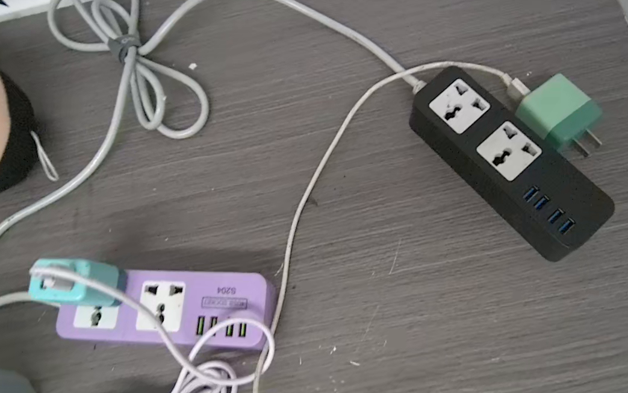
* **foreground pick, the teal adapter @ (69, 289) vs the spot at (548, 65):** the teal adapter @ (69, 289)
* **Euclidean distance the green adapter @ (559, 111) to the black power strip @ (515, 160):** 6 cm
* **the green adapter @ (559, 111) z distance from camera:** 31 cm
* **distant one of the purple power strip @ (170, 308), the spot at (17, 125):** the spot at (17, 125)
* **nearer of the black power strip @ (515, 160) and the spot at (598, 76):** the black power strip @ (515, 160)
